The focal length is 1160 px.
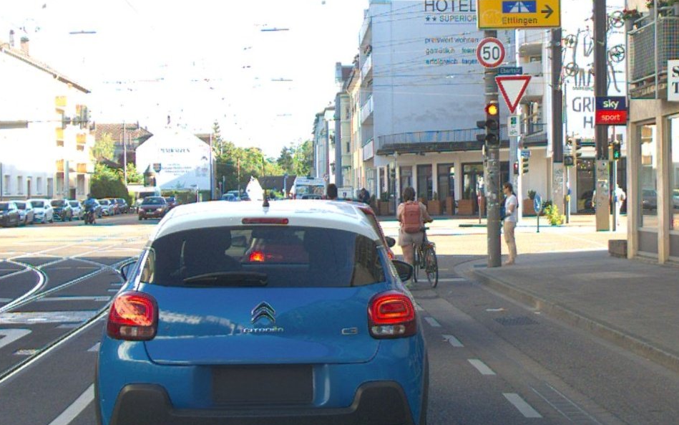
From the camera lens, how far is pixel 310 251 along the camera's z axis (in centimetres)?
569

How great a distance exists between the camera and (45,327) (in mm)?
13630

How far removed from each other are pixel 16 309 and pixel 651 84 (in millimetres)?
10999

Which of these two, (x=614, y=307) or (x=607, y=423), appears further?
(x=614, y=307)

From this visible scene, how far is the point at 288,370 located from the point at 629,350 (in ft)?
21.8

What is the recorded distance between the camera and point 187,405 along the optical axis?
5.52 m

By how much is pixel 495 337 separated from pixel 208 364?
7.82 metres

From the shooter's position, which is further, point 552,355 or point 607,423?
point 552,355

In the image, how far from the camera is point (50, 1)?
2010 inches

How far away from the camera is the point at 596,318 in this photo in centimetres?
1300

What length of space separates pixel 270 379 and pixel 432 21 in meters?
69.7

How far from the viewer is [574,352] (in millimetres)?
11194

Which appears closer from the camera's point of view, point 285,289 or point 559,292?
point 285,289

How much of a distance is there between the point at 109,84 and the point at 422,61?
117 ft

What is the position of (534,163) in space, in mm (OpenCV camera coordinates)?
(11432, -2732, 67182)

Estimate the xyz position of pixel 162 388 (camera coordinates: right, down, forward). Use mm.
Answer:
(-841, 794, 5554)

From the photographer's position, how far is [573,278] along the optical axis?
1859 cm

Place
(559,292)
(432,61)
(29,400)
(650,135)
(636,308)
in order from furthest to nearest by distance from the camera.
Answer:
(432,61)
(650,135)
(559,292)
(636,308)
(29,400)

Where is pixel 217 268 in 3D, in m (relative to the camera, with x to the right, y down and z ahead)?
(-0.60, 0.26, 5.70)

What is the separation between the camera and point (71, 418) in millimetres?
8234

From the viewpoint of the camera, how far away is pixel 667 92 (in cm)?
1978

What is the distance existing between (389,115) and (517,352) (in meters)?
62.8

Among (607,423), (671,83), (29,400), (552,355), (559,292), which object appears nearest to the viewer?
(607,423)
